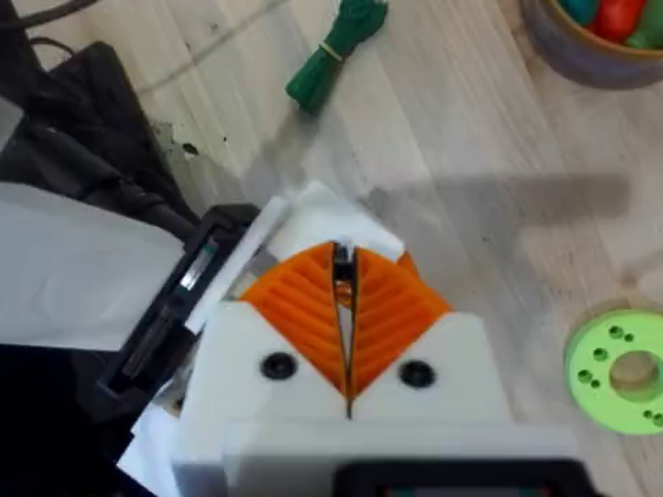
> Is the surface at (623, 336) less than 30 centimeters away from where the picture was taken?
no
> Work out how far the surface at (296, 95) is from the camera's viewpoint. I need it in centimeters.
Roughly 37.7 centimeters.
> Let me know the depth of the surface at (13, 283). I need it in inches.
Somewhere near 6.9 inches.
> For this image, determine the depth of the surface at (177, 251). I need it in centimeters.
22.1 centimeters or so.
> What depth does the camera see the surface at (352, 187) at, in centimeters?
Approximately 39.8 centimeters.
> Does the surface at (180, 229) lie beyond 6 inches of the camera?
yes
